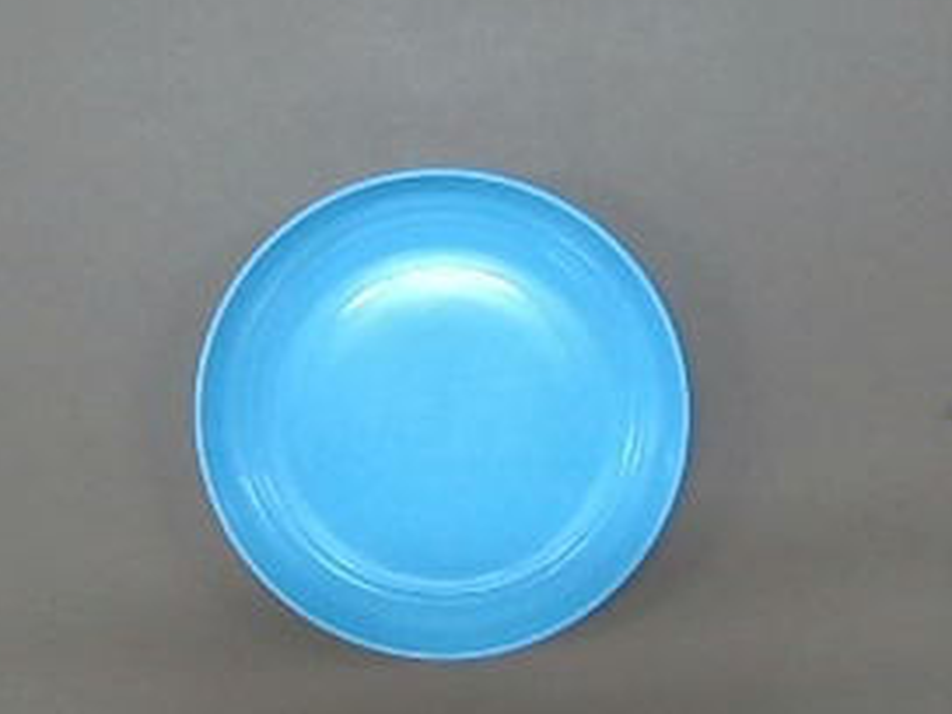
Operator: In this image, is the blue plate seen at column 439, row 390 narrower than 10 cm? Return JSON.
Robot: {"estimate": false}
Operator: Could you estimate how far the blue plate seen at column 439, row 390 is from the camera? In centimeters, please. Return JSON.
Robot: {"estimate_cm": 55.8}
